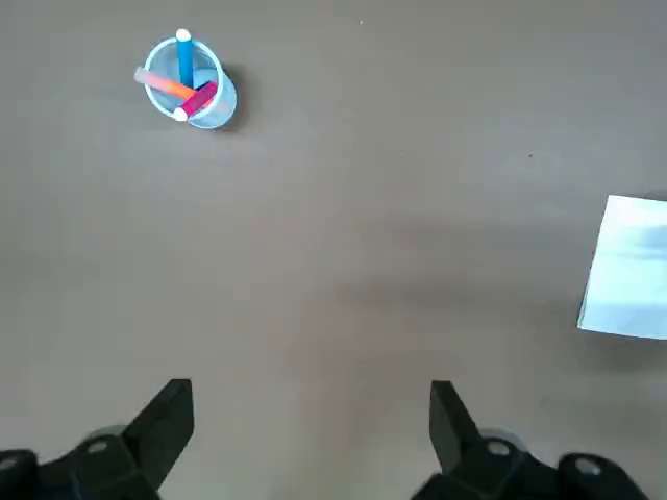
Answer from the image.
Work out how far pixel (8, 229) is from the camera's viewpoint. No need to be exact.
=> About 0.59 m from the camera.
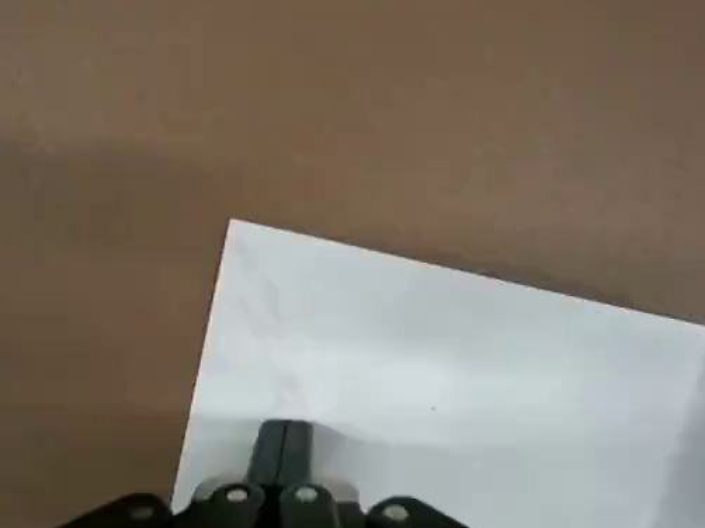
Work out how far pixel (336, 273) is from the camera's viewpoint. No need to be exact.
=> About 0.15 m from the camera.
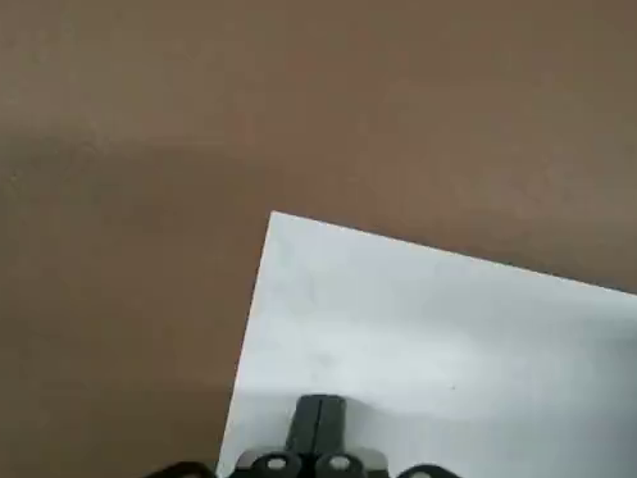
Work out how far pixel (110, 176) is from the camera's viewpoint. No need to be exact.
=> About 0.15 m from the camera.
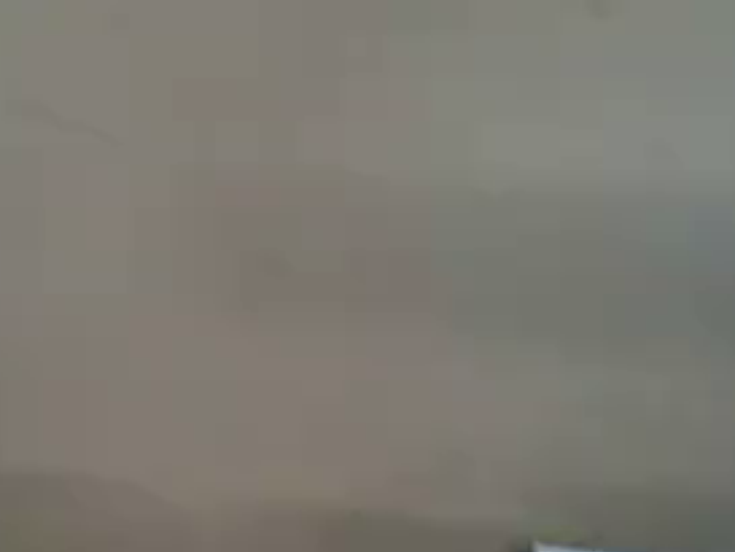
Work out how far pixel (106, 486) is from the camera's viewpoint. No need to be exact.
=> About 0.22 m from the camera.
